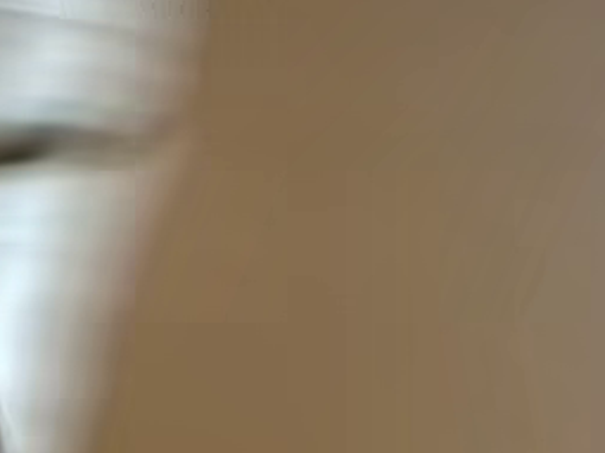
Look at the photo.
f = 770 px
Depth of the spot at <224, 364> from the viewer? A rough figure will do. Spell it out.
twenty-six centimetres

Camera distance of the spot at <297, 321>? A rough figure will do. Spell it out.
twenty-six centimetres

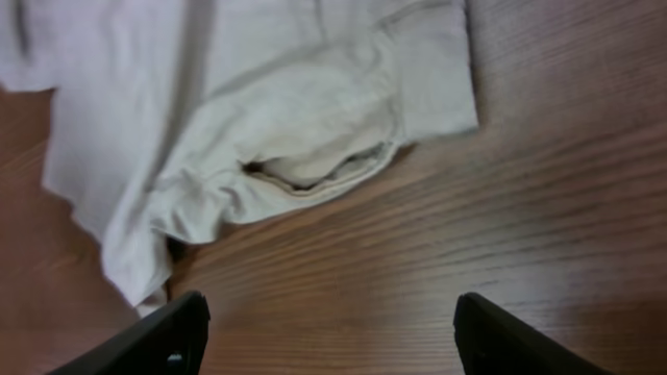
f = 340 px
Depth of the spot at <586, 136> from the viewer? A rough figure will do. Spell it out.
nineteen centimetres

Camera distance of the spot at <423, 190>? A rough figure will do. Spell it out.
twenty-four centimetres

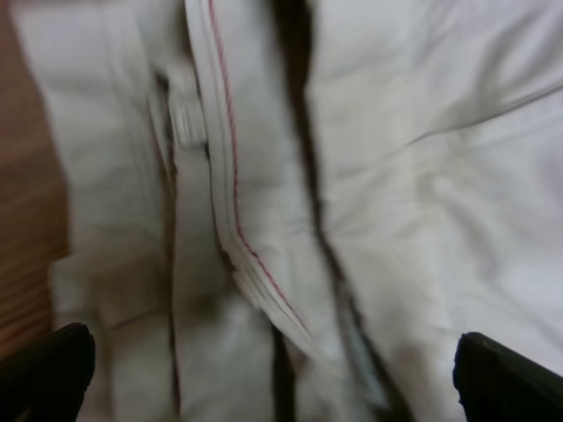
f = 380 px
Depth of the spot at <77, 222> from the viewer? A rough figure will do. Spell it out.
fifteen centimetres

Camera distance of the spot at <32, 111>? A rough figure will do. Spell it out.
fifteen centimetres

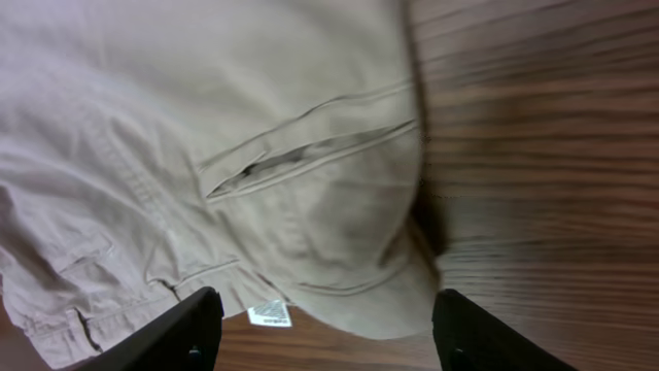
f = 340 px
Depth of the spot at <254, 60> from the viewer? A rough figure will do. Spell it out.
eighteen centimetres

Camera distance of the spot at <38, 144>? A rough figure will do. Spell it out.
twenty-seven centimetres

